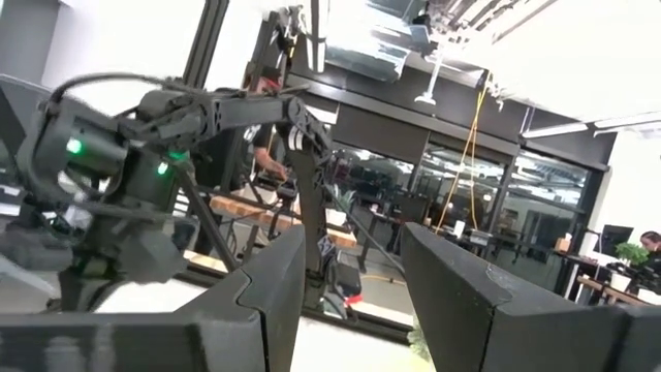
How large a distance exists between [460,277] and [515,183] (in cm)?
440.3

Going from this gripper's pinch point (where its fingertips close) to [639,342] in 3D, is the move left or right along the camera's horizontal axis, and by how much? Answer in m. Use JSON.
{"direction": "right", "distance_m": 0.024}

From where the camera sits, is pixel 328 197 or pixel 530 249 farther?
pixel 530 249

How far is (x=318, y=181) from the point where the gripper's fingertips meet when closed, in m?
0.480

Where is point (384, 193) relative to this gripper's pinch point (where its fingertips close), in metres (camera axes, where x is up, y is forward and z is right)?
(-0.049, 3.595, 0.590)

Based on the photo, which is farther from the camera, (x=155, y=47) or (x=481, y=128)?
(x=481, y=128)

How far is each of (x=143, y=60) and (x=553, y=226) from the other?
4596 mm

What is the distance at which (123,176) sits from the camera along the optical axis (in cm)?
32.7

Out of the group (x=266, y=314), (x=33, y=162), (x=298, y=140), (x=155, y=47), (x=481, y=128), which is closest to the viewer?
(x=266, y=314)

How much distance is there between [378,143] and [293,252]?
370.8 centimetres

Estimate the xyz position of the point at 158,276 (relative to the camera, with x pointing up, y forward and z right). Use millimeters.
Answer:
(-96, 360, -186)

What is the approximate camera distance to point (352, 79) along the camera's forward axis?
3702 mm

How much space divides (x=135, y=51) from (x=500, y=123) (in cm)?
378.0

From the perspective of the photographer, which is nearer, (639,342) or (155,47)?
(639,342)

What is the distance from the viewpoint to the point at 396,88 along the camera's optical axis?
12.327ft

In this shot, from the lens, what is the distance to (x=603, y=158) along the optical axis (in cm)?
393.9

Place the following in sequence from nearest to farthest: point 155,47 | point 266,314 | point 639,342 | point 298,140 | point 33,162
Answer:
point 639,342, point 266,314, point 33,162, point 298,140, point 155,47

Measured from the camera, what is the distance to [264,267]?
76mm

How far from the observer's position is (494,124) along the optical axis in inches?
152.66

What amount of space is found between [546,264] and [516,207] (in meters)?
0.755

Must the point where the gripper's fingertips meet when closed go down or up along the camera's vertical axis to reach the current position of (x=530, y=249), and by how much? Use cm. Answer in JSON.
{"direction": "down", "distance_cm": 71.0}

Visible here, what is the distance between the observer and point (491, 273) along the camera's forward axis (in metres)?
0.073

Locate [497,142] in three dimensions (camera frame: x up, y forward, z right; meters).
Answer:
(0.531, 3.876, 1.945)

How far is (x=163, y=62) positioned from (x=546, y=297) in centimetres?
324.2

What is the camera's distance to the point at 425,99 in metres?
3.775

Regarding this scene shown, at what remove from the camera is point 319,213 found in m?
0.619

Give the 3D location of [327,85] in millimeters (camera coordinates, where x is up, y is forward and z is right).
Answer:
(1122, 3666, -27)
